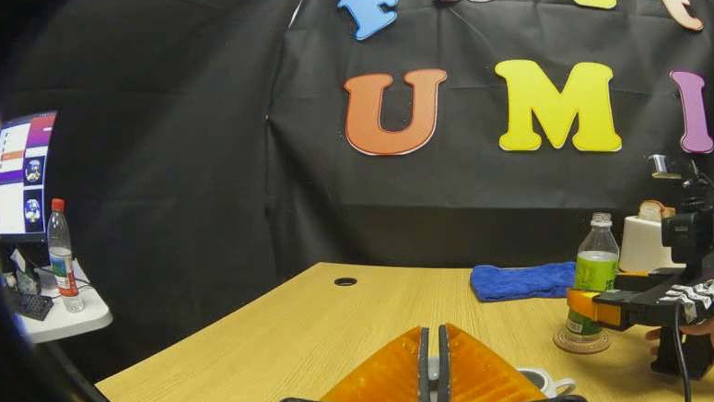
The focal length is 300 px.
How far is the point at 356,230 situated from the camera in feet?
2.799

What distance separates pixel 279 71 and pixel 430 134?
64.0 centimetres

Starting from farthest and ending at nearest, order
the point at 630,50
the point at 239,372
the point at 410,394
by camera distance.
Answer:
1. the point at 630,50
2. the point at 239,372
3. the point at 410,394

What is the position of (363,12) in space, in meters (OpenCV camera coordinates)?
(-0.030, -0.795, 0.898)

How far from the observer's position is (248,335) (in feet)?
1.358

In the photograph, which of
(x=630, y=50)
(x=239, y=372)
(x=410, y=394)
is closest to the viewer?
(x=410, y=394)

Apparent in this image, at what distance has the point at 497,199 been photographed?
26.82 inches

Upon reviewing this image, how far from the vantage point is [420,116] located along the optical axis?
805 mm

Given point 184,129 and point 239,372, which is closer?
point 239,372

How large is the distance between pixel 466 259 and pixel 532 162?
0.342 metres

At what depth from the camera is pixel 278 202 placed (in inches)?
37.67

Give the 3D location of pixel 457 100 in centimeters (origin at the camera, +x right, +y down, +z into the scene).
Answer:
(27.0, -32.7, 75.6)

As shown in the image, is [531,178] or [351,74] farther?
[351,74]

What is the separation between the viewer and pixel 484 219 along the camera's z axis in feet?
2.282

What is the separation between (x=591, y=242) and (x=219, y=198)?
2.980ft

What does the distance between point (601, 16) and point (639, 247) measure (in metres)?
0.861

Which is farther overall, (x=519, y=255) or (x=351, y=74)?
(x=351, y=74)

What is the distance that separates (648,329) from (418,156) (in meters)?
0.715

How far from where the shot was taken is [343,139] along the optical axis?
89.5 cm

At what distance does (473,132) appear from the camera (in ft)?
2.400

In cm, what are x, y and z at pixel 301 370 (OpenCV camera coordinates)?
(-8.7, 24.3, 32.1)

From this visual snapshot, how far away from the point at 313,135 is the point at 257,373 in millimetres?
782

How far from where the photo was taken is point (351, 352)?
0.366 meters
